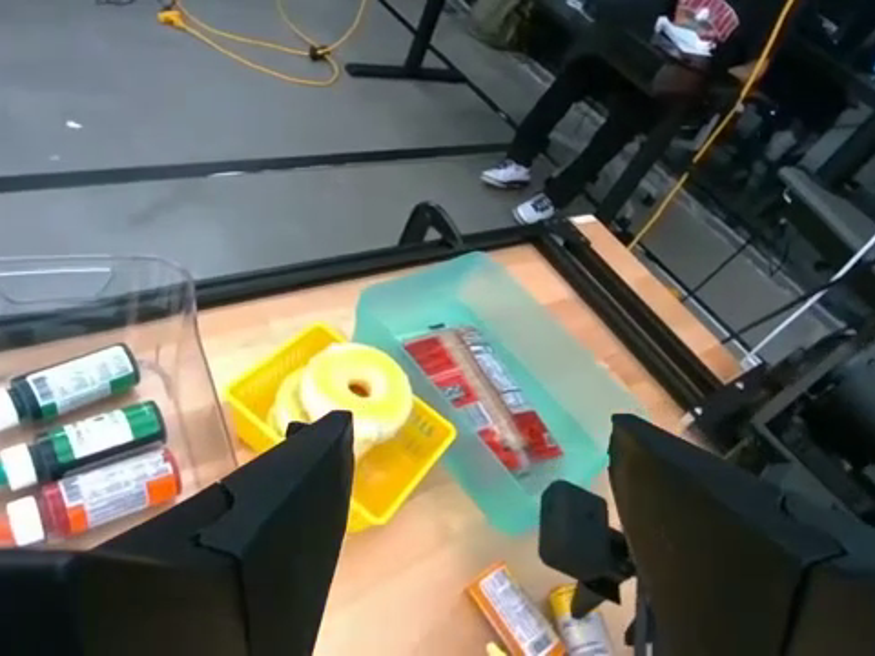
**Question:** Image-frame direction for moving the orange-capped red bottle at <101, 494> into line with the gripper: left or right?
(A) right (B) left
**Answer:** A

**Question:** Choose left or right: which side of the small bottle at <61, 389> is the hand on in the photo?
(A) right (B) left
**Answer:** A

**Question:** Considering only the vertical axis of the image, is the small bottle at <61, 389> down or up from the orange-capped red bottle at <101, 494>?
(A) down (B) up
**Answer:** B

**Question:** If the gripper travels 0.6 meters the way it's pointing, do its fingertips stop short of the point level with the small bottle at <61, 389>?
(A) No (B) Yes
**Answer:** A

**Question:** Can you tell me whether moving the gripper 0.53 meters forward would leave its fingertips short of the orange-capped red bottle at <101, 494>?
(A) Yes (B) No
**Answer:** B

